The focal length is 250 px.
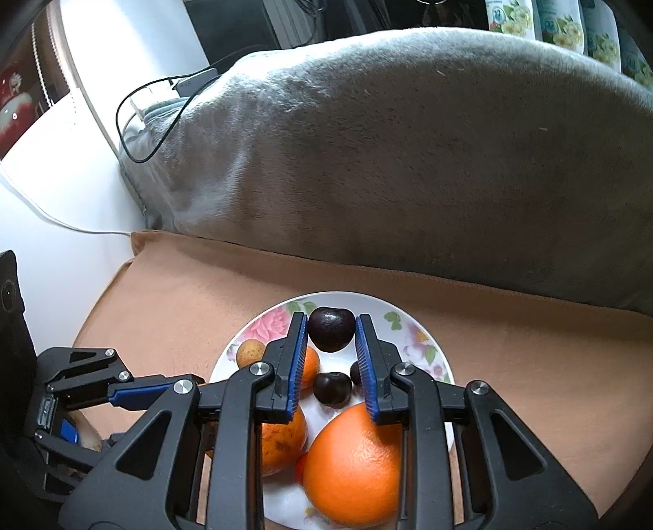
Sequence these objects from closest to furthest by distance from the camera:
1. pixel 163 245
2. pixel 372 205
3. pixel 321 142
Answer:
pixel 321 142 < pixel 372 205 < pixel 163 245

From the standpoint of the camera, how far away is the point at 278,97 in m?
0.124

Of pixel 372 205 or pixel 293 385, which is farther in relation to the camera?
pixel 372 205

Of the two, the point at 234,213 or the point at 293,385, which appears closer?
the point at 293,385

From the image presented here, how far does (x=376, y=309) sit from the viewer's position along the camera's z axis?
0.175m

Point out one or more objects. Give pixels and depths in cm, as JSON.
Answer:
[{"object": "dark cherry", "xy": [331, 328], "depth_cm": 11.5}, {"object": "large orange", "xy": [351, 461], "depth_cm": 7.8}]

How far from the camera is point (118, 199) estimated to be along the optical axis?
36.0cm

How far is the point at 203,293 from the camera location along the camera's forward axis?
278mm

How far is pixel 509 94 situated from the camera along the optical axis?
0.238ft

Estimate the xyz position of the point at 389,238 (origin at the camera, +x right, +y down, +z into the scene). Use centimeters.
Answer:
(4.4, -1.4, 17.6)

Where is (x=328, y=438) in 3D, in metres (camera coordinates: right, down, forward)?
(0.000, 0.084, 0.094)

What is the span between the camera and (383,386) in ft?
0.239

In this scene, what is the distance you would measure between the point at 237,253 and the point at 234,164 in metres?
0.136

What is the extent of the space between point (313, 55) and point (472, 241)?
151mm

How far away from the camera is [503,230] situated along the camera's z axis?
5.03 inches

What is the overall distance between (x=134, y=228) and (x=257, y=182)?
41.7 centimetres

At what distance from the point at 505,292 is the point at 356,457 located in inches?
6.32

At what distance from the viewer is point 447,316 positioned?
6.73 inches
